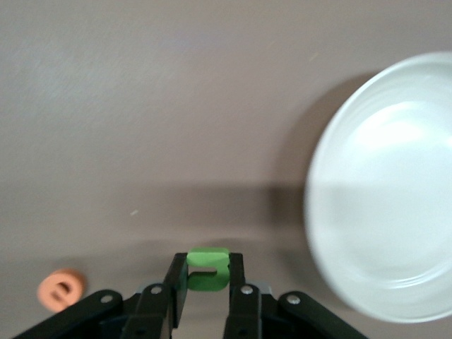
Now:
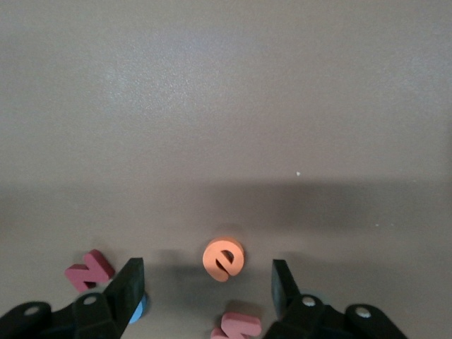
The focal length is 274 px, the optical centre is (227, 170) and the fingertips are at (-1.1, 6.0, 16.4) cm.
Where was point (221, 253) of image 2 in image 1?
[57, 285]
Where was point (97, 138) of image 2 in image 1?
out of view
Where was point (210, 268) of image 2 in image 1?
[44, 300]
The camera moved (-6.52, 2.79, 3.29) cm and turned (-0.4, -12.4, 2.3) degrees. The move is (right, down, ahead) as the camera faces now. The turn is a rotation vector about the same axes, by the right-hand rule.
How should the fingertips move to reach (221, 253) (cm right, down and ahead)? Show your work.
Match in image 1: (57, 285)
Lens distortion: small
Without the rotation = (57, 285) rotated by (0.4, 12.4, -2.3) degrees = (135, 277)
Disparity in x = 135 − 221 = -86 px
Pixels from centre = 135 − 227 = -92 px
Depth = (focal length × move right − pixels from centre × move ahead) ÷ disparity = (274 × (-6.52) − (-92) × 3.29) ÷ (-86) = (-1786.48 − (-302.68)) ÷ (-86) = -1483.8 ÷ (-86) = 17.3 cm
Right of the camera = (x − centre x) × depth ÷ focal length = (221 − 227) × 17.3 ÷ 274 = -0.4 cm
Down from the camera = (y − centre y) × depth ÷ focal length = (253 − 170) × 17.3 ÷ 274 = 5.2 cm
Offset = (right, down, depth) − fingertips = (-0.4, 5.2, 17.3) − (-1.1, 6.0, 16.4) = (0.7, -0.8, 0.9) cm
If I closed now, would that point be between the fingertips? maybe
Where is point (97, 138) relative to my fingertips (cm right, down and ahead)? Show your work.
Match in image 1: out of view, so can't triangulate
Estimated depth ≈ 17.3 cm
Right of the camera = (x − centre x) × depth ÷ focal length = (97 − 227) × 17.3 ÷ 274 = -8.2 cm
Down from the camera = (y − centre y) × depth ÷ focal length = (138 − 170) × 17.3 ÷ 274 = -2.0 cm
Offset = (right, down, depth) − fingertips = (-8.2, -2.0, 17.3) − (-1.1, 6.0, 16.4) = (-7.1, -8.0, 0.9) cm
If I closed now, would that point be between the fingertips? no
